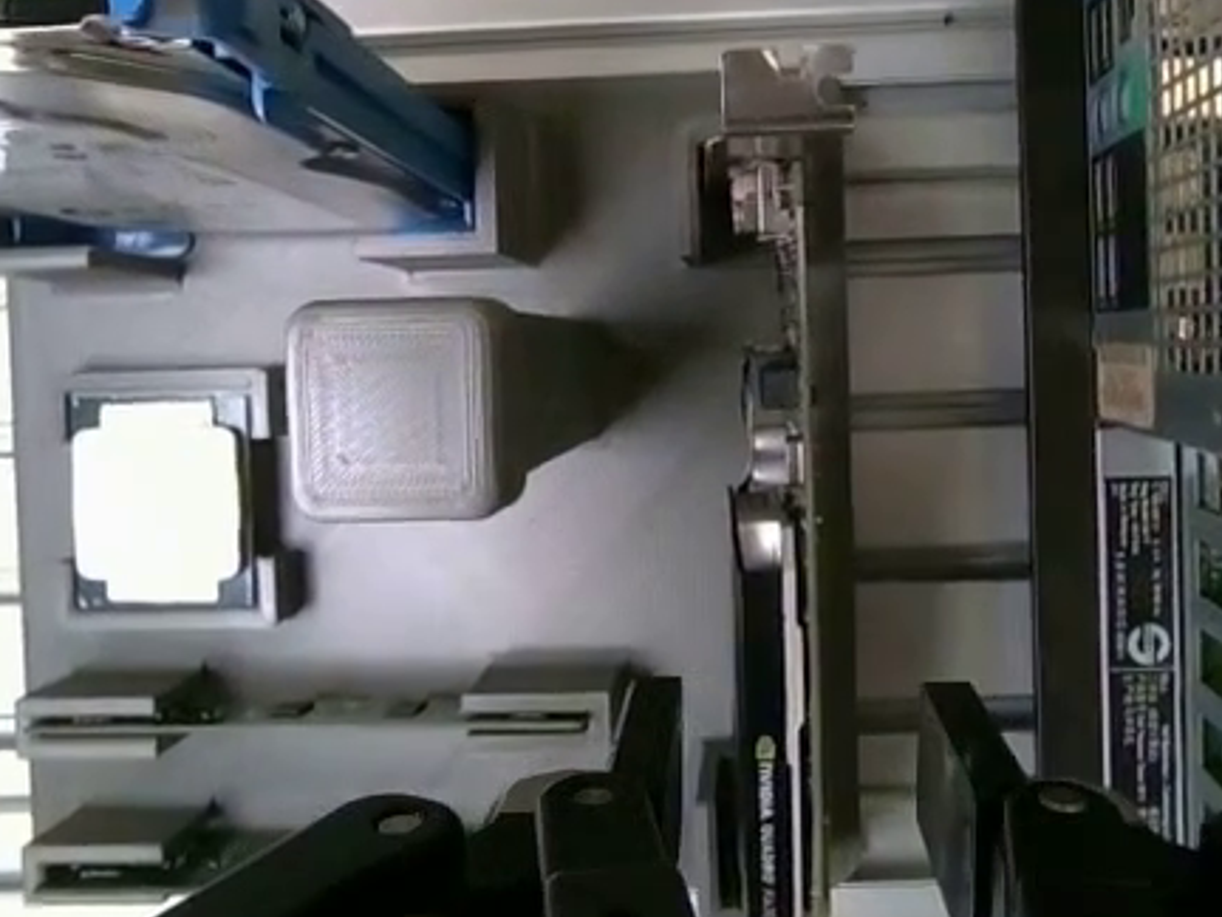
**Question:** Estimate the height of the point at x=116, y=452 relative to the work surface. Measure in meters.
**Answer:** Around 0.025m.

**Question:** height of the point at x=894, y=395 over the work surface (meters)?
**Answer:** Around 0.000m.

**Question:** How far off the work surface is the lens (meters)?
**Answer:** Around 0.280m.

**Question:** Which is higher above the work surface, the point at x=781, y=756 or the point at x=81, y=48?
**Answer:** The point at x=81, y=48.

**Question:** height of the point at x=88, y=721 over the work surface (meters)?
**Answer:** Around 0.034m.

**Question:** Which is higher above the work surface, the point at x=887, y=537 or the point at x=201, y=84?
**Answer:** The point at x=201, y=84.

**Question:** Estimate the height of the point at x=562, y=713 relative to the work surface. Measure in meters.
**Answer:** Around 0.025m.

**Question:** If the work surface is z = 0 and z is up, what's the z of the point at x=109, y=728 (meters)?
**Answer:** Around 0.037m.

